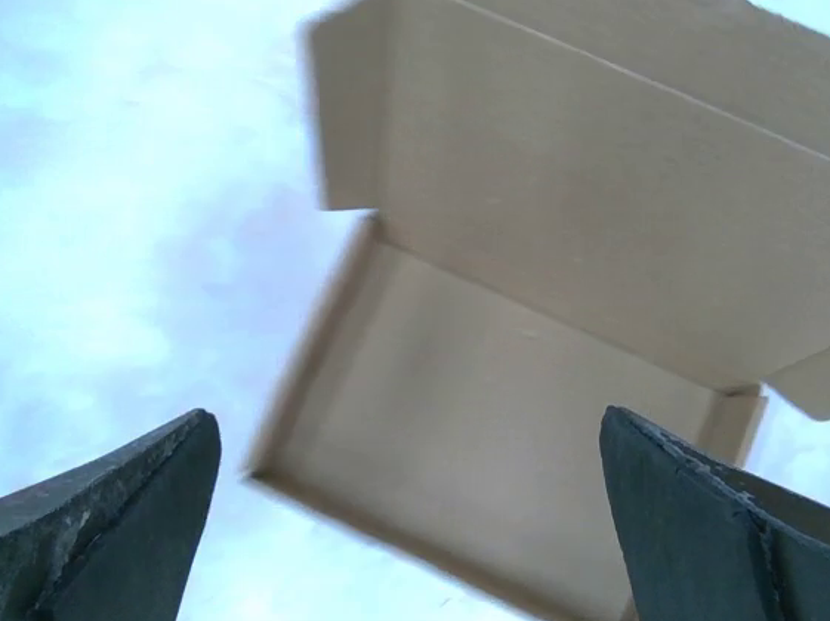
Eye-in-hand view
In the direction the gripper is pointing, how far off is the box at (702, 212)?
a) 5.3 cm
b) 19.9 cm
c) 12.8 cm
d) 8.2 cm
d) 8.2 cm
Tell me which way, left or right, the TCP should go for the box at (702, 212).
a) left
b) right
b) right
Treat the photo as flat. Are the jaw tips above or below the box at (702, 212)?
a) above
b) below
b) below
